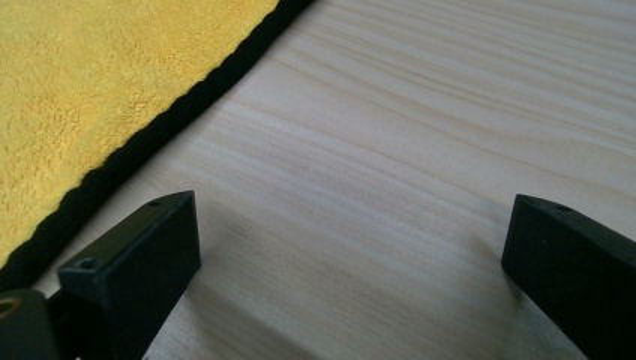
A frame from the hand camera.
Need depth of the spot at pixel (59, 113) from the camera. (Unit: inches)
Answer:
4.7 inches
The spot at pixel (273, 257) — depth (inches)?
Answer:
3.9 inches
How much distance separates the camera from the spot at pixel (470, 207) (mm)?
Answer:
106 millimeters
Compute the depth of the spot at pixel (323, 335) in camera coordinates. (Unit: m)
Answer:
0.090 meters
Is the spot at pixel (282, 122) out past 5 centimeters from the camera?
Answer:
yes
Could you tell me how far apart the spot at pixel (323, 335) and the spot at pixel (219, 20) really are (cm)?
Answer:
13.3 centimeters
